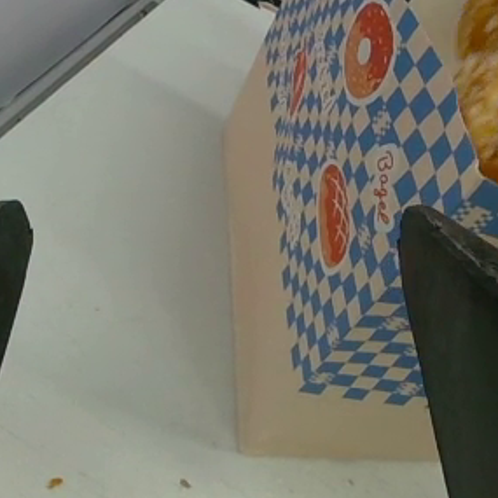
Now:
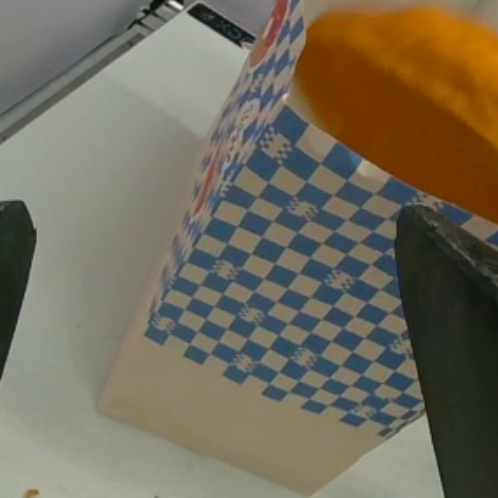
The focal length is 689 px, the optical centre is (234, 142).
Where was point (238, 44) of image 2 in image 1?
[256, 5]
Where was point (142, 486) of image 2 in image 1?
[168, 469]
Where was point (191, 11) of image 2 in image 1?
out of view
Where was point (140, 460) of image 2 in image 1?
[165, 443]
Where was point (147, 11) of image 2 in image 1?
out of view
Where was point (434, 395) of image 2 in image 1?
on the gripper
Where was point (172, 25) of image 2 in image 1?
out of view
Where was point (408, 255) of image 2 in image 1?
on the gripper
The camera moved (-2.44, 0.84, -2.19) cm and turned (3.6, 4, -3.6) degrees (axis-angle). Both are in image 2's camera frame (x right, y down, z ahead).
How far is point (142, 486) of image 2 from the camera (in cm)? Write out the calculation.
In image 1: (168, 469)
Lens distortion: small
Without the rotation = (168, 469) rotated by (-3.6, -4, 3.6) degrees = (93, 521)
Parallax in x = 93 - 142 = -49 px
Pixels from centre = 93 - 234 = -141 px
Depth = (focal length * move right - pixels from centre * move ahead) / parallax = (689 * (-2.44) - (-141) * (-2.19)) / (-49) = (-1681.16 - 308.79) / (-49) = -1989.95 / (-49) = 40.6 cm
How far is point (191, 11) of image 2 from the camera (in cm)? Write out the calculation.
In image 1: out of view, so can't triangulate
Estimated depth ~ 78.0 cm
